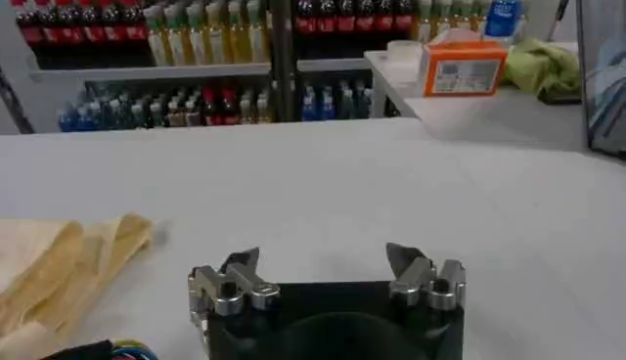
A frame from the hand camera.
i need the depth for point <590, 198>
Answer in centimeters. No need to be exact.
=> Around 37 cm.
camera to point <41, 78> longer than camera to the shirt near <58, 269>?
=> yes
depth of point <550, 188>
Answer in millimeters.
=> Close to 391 mm.
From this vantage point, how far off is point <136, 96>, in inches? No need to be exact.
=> The depth is 55 in.
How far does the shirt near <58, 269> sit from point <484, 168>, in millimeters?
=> That's roughly 486 mm.
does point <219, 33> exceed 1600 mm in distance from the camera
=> no
